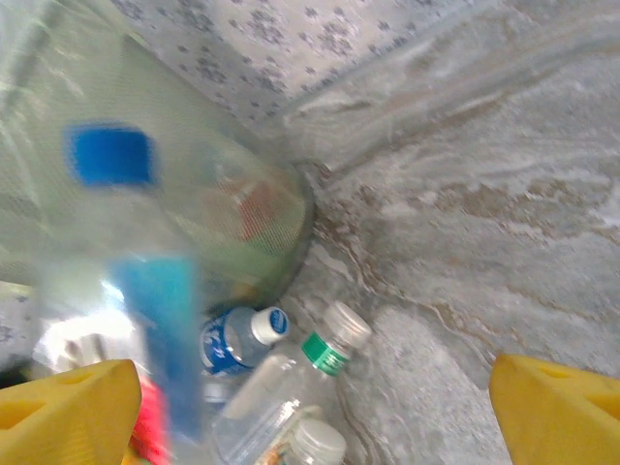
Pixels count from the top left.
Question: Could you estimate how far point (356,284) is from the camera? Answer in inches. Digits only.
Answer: 13.9

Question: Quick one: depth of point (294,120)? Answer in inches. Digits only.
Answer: 20.8

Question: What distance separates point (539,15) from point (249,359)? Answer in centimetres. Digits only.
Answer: 40.3

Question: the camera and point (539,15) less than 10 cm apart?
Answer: No.

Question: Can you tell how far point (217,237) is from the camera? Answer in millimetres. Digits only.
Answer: 331

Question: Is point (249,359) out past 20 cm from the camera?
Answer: Yes.

